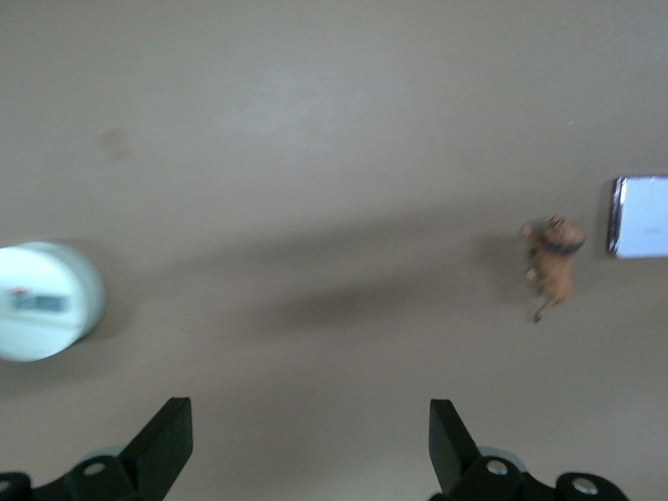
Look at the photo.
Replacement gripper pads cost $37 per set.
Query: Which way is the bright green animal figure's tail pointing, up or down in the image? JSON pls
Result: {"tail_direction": "down", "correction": "the animal figure is orange-brown, not bright green"}
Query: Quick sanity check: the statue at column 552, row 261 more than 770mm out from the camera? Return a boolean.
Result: false
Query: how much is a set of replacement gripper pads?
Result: $37 per set
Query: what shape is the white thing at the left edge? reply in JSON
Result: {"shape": "cylindrical"}
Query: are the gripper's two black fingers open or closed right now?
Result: They're open, with a wide gap between them.
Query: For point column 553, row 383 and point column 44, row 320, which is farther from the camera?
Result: point column 553, row 383
